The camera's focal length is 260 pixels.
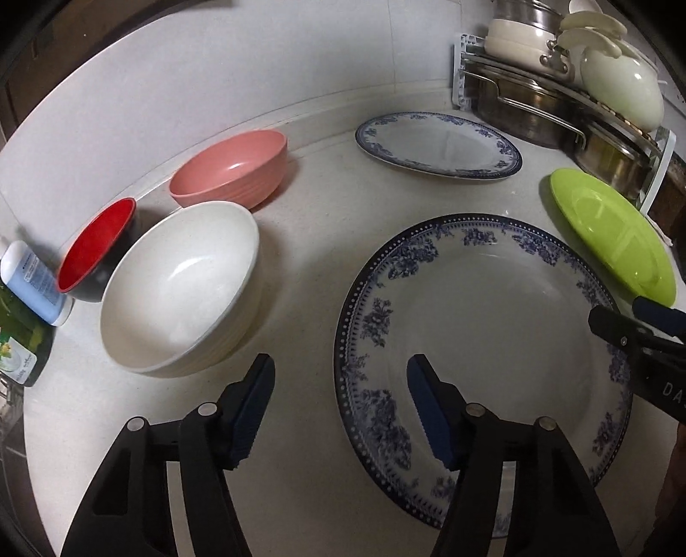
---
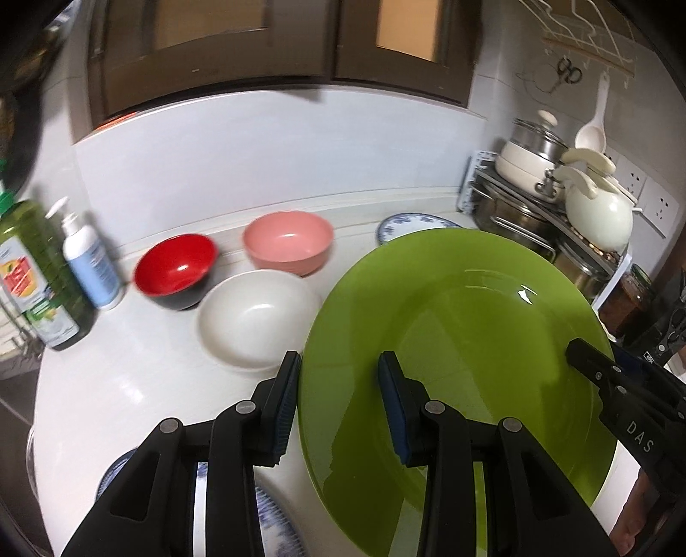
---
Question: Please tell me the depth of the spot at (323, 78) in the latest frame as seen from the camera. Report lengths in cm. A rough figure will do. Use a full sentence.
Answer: Along the camera's viewing axis, the spot at (323, 78) in the latest frame is 32 cm out.

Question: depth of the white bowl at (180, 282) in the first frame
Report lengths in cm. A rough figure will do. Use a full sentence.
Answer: Relative to the camera, the white bowl at (180, 282) in the first frame sits at a depth of 18 cm.

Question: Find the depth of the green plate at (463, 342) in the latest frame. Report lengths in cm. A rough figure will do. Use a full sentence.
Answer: The camera sees the green plate at (463, 342) in the latest frame at a depth of 14 cm.

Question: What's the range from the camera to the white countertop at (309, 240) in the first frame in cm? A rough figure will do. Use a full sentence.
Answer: The distance from the camera to the white countertop at (309, 240) in the first frame is 20 cm.

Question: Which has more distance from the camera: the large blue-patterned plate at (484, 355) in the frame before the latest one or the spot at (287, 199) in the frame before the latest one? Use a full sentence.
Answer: Of the spot at (287, 199) in the frame before the latest one and the large blue-patterned plate at (484, 355) in the frame before the latest one, the more remote from the camera is the spot at (287, 199) in the frame before the latest one.

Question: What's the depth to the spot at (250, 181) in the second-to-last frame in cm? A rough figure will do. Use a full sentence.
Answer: The spot at (250, 181) in the second-to-last frame is at a depth of 19 cm.

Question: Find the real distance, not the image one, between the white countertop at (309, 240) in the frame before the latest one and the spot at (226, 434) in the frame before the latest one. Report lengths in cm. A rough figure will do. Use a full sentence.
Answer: The direct distance between the white countertop at (309, 240) in the frame before the latest one and the spot at (226, 434) in the frame before the latest one works out to 16 cm.

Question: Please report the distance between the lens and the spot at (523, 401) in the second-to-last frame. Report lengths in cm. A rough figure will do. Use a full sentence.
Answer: The distance between the lens and the spot at (523, 401) in the second-to-last frame is 11 cm.

